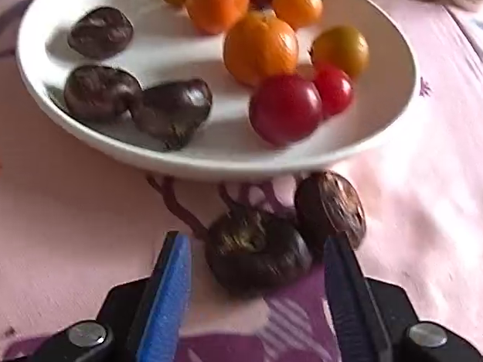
Q1. To get the white plate at (165, 50) more centred, should the arm rotate the camera a bit left?
A1. Yes

Q2. Cropping slivers off the image's upper edge, which object is lost sooner, the orange at (260, 46) or the dark brown wrinkled fruit at (255, 253)?
A2. The orange

